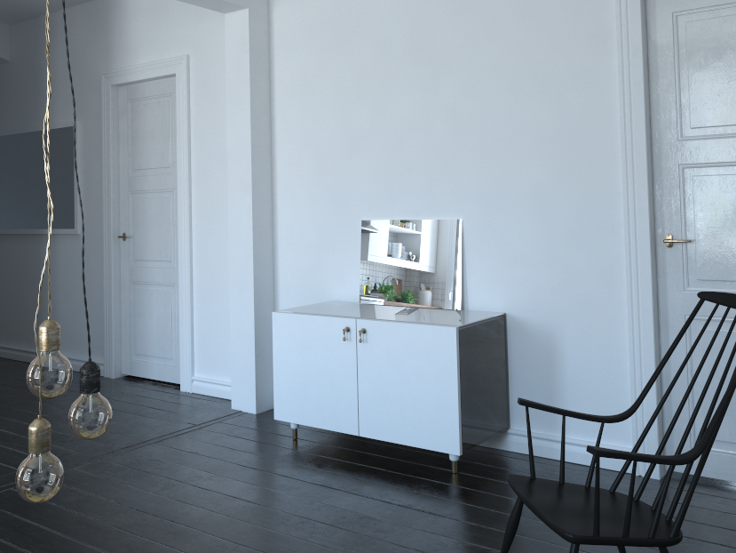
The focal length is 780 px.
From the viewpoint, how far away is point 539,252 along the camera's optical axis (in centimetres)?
417

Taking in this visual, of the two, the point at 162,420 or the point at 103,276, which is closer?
the point at 162,420

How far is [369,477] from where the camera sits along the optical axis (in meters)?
3.99

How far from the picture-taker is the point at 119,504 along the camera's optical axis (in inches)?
145

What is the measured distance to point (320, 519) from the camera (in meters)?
3.49

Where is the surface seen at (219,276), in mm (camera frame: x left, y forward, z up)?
(1056, 5585, -1)

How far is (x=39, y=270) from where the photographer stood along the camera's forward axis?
272 inches

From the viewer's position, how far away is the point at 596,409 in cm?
408

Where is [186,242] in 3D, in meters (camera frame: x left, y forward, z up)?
(1.33, 5.72, 0.25)

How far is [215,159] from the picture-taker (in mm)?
5522

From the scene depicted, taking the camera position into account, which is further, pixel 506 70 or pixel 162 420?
pixel 162 420

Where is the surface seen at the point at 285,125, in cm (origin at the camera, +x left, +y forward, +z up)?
(55, 511, 100)

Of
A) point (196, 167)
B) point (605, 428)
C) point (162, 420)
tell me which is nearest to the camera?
point (605, 428)

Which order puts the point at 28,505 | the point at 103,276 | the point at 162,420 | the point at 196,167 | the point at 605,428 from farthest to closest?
the point at 103,276 > the point at 196,167 > the point at 162,420 > the point at 605,428 > the point at 28,505

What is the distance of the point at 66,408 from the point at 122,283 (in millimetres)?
1225

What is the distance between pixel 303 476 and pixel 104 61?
3.95 meters

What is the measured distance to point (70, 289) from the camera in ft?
21.8

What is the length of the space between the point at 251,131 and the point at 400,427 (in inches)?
84.7

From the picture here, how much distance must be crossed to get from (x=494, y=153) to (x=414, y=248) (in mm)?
738

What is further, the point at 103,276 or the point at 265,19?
the point at 103,276

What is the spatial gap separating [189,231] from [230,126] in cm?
96

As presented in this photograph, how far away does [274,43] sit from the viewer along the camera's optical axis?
16.8 feet

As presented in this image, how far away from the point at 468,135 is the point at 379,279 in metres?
1.02
